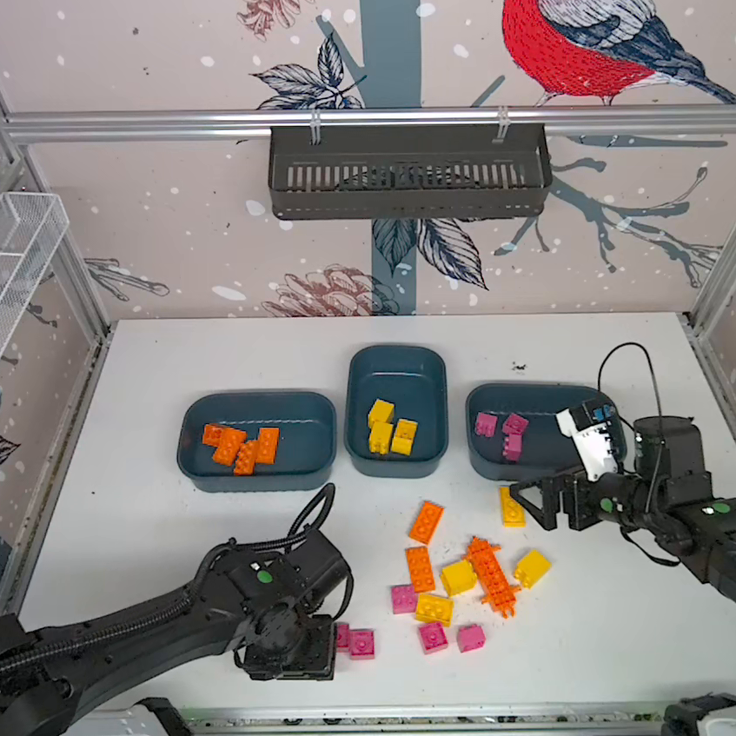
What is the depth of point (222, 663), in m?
0.836
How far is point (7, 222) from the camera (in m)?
0.941
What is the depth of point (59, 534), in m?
0.968
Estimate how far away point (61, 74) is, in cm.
92.4
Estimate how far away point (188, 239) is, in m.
1.157
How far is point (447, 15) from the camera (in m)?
0.891
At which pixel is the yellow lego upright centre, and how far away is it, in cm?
(406, 431), 105.8 cm
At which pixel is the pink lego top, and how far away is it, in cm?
(515, 425), 106.4 cm
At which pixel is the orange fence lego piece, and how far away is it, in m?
(499, 592), 0.881 m
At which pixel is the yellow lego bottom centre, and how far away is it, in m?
(430, 609), 0.871 m
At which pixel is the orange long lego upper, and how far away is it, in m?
(427, 516), 0.968 m
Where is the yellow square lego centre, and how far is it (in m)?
(457, 579), 0.893 m
